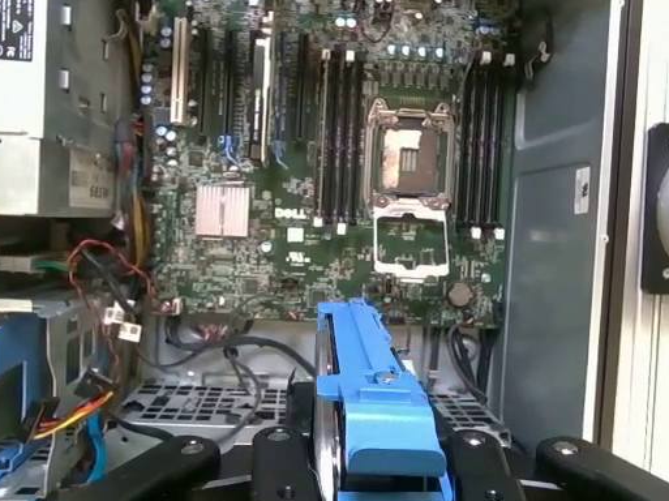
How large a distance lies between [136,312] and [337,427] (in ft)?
1.103

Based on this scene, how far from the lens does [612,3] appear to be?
31.3 cm

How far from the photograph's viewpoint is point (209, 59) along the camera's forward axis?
435 millimetres

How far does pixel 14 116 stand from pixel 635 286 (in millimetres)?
534

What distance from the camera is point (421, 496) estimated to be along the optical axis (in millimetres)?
99

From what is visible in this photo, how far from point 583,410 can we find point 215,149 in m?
0.337

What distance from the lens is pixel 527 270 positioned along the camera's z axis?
16.85 inches

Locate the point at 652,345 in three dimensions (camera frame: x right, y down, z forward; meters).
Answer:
(0.309, 0.092, 0.509)

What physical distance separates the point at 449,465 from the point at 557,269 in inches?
11.99

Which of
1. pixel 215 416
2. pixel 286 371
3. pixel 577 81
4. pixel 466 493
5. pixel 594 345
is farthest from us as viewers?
pixel 286 371

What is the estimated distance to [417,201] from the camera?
450 millimetres

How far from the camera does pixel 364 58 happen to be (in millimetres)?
442

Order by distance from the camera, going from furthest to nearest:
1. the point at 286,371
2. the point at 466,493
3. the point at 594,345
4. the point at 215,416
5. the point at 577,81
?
the point at 286,371 > the point at 215,416 > the point at 577,81 > the point at 594,345 > the point at 466,493

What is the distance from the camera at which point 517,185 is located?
45.5 cm

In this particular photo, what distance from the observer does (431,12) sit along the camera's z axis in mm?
447

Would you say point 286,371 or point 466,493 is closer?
point 466,493

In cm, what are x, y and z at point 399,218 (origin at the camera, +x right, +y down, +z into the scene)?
(5.7, -2.8, 45.4)

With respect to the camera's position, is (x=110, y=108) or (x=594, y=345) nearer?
(x=594, y=345)

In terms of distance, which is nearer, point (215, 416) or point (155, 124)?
point (215, 416)

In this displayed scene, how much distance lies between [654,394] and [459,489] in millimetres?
516

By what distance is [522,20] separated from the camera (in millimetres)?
447

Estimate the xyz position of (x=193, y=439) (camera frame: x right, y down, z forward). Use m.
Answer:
(-0.030, 0.040, 0.109)

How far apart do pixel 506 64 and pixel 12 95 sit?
37.1 centimetres
